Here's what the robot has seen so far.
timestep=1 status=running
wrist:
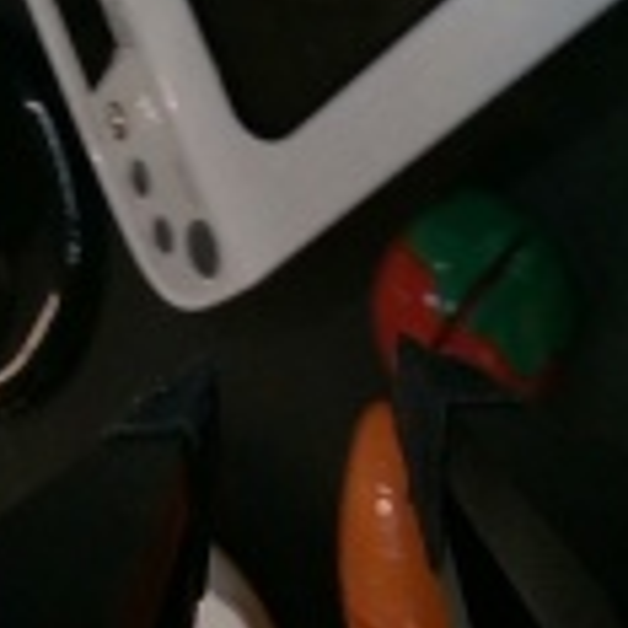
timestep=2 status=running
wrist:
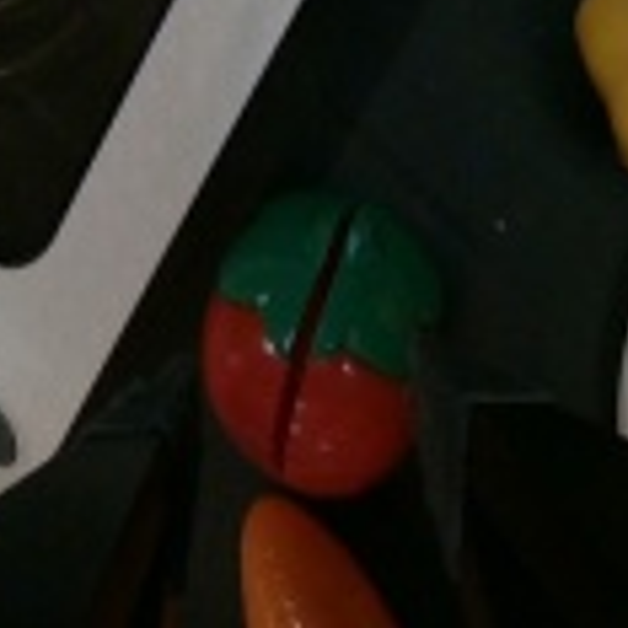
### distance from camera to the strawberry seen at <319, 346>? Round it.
roughly 17 centimetres

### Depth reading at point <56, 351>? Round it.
roughly 18 centimetres

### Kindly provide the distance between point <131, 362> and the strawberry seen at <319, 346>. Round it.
roughly 7 centimetres

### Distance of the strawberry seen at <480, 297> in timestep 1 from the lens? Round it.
roughly 21 centimetres

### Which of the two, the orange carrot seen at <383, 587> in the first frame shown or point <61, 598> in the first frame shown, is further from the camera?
the orange carrot seen at <383, 587> in the first frame shown

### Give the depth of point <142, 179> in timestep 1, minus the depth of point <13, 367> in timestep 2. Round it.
7 centimetres

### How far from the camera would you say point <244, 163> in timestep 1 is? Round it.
roughly 23 centimetres

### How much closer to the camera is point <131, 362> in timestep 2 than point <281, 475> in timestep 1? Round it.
6 centimetres

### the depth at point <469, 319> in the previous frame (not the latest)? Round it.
roughly 21 centimetres

